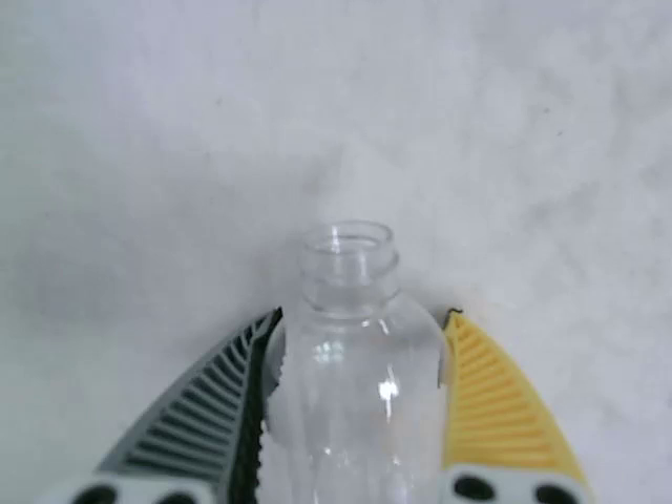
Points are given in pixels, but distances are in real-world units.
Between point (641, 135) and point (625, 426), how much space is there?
0.08 metres

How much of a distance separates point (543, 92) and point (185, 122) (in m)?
0.08

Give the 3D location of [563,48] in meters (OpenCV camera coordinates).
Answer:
(0.048, -0.044, 0.102)

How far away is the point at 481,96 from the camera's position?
0.10 meters

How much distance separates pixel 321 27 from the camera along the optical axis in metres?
0.10

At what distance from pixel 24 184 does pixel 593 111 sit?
13.1 centimetres

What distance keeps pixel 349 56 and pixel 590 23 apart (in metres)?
0.05

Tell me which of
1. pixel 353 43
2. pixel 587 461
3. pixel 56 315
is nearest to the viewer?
pixel 353 43

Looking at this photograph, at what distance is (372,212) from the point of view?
11.4 cm

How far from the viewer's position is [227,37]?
10.0 centimetres

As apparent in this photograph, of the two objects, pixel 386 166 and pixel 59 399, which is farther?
pixel 59 399

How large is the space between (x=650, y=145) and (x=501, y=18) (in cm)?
4.6

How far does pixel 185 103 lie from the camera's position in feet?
0.34

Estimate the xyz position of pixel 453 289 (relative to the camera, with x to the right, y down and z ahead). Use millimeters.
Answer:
(30, 9, 122)

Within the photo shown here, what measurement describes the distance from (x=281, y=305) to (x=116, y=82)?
0.214ft

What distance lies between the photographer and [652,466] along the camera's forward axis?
0.14 m

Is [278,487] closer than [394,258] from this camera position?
No

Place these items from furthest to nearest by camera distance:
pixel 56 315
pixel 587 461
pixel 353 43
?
pixel 587 461 > pixel 56 315 > pixel 353 43

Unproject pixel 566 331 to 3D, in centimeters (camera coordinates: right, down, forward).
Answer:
(6.1, 2.1, 12.7)

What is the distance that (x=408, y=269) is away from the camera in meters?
0.12

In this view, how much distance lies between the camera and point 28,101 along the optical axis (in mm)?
104

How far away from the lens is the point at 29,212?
0.11 metres

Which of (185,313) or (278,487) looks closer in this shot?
(185,313)
